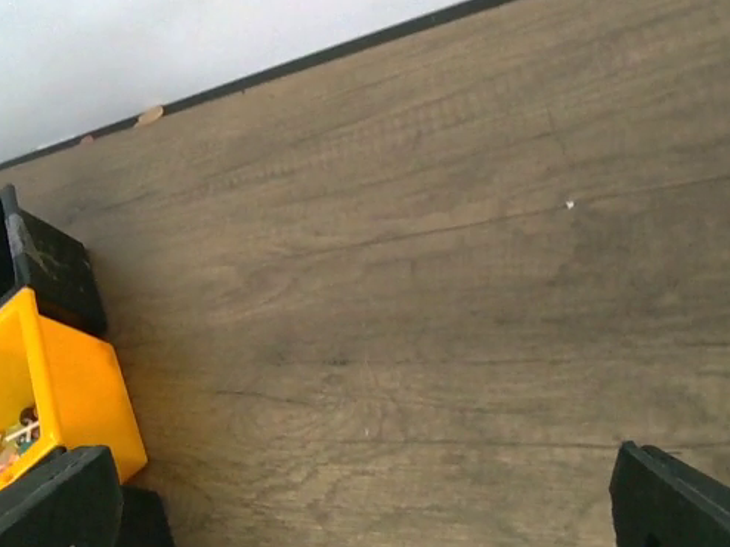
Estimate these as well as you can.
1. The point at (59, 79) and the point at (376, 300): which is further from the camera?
the point at (59, 79)
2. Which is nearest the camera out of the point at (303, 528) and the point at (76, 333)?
the point at (303, 528)
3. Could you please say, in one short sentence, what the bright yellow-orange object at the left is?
It is an open plastic bin with some small items inside.
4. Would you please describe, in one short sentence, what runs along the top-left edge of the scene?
A pale, plain surface with a dark strip along its edge runs across the top left.
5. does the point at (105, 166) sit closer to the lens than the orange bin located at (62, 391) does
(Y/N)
N
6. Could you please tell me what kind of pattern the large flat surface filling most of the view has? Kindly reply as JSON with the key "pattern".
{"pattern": "wood grain"}
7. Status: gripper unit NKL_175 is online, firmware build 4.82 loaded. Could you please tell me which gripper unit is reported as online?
Unit NKL_175
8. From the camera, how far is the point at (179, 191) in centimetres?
46.1 centimeters
